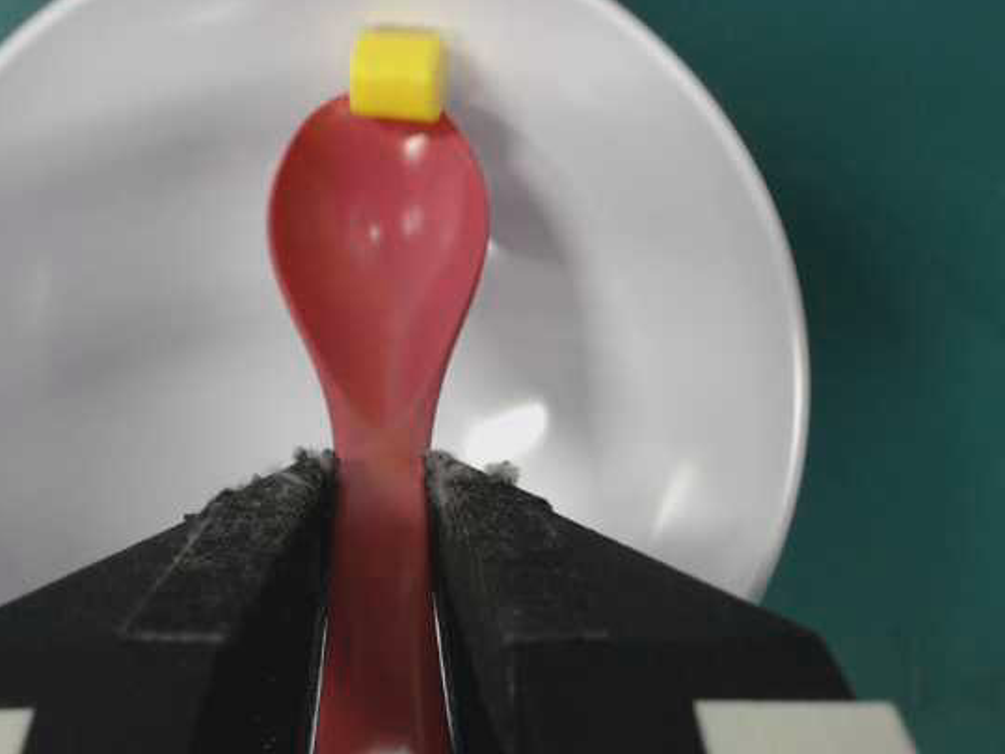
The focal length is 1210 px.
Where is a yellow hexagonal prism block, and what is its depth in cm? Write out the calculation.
Location: (401, 71)
Edges: (350, 75), (443, 75)
Span in pixels = 443 − 350 = 93 px
Real span ≈ 1.5 cm
Depth = focal length × real span / span in pixels = 1210 × 1.5 / 93 = 19.5 cm
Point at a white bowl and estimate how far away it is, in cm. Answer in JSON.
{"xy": [40, 354], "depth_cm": 22.2}
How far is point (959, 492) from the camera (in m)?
0.248
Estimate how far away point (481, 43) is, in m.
0.204
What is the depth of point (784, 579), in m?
0.251
